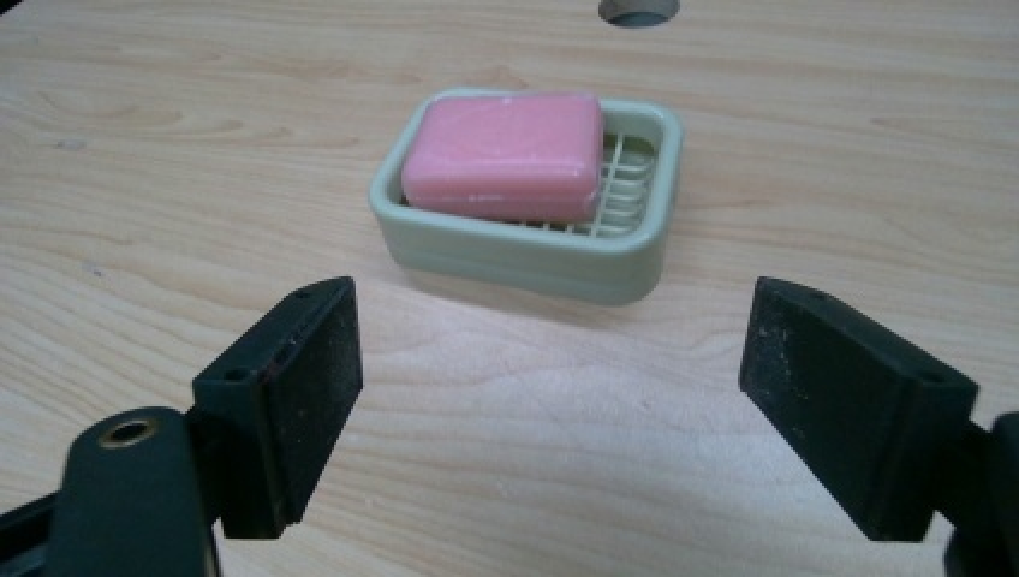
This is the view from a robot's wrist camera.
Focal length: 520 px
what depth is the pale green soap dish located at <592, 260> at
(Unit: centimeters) 19.0cm
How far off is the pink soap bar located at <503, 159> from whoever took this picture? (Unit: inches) 7.9in
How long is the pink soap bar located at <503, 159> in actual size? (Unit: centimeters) 7.5cm
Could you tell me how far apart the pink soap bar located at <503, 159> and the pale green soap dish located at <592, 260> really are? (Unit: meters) 0.052m
